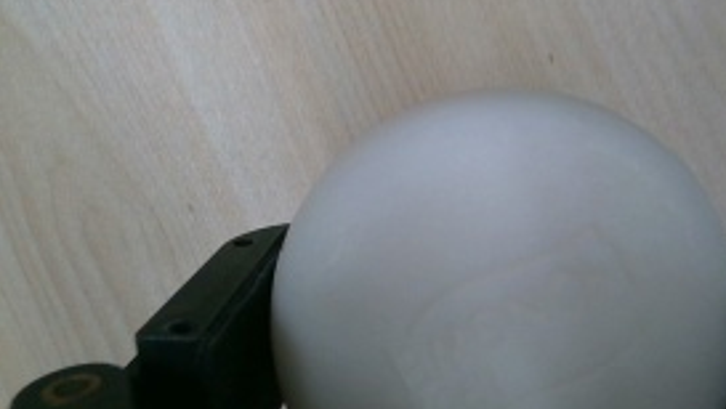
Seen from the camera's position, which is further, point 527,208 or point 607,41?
point 607,41

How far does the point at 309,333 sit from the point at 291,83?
0.272 feet

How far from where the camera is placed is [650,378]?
0.07 metres

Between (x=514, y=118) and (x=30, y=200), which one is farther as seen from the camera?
(x=30, y=200)

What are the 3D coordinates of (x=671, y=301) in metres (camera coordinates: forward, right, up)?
(0.067, 0.038, -0.012)

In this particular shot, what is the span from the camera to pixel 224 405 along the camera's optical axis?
0.07m

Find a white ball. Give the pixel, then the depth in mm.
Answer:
(509, 309), 67 mm

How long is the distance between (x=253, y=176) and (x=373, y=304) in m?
0.08

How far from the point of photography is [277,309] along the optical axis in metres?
0.08

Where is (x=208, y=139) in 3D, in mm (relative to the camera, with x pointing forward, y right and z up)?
(146, -37, 16)

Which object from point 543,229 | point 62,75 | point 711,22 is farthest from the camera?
point 62,75

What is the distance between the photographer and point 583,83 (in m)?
0.13

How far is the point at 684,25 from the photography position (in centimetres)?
12.8

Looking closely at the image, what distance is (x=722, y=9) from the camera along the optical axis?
126 mm

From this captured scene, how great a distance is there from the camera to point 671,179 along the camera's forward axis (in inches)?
2.70

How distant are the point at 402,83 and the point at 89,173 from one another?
8.0 cm

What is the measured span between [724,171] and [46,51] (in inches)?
6.53

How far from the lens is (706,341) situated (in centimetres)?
6.8
